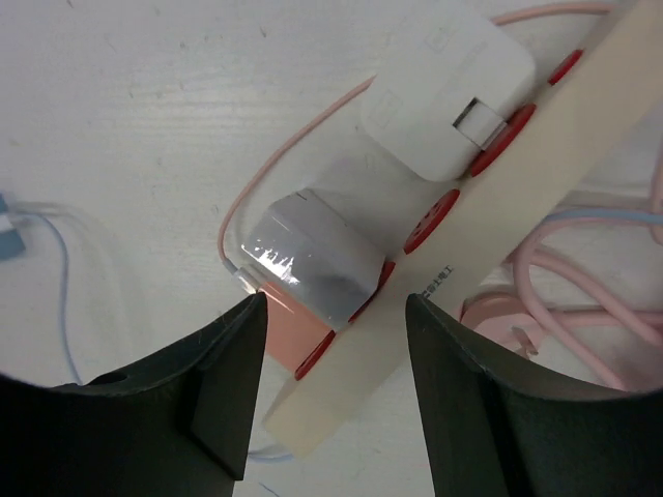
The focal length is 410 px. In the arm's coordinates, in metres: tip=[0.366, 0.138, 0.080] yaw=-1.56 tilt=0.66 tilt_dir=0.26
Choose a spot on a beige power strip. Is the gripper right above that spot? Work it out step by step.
Beige power strip: pixel (583, 116)
Where the gripper would land: (341, 294)
Gap right in the picture ≈ 0.083 m
Gap up in the picture ≈ 0.066 m
Picture right, in the arm's axes = (cos(yaw), sin(yaw)) = (cos(-1.56), sin(-1.56)) = (0.011, -1.000)
Picture up, in the arm's axes = (-sin(yaw), cos(yaw)) = (1.000, 0.011)
Move = gap right × picture right + gap up × picture up = 0.083 × (0.011, -1.000) + 0.066 × (1.000, 0.011) = (0.067, -0.082) m
Target = tip + move = (0.366, 0.138) + (0.067, -0.082) = (0.433, 0.056) m
Distance to move = √(0.067² + (-0.082)²) = 0.106 m
Lined up (within 0.02 m)? 0.106 ≥ 0.02, so no
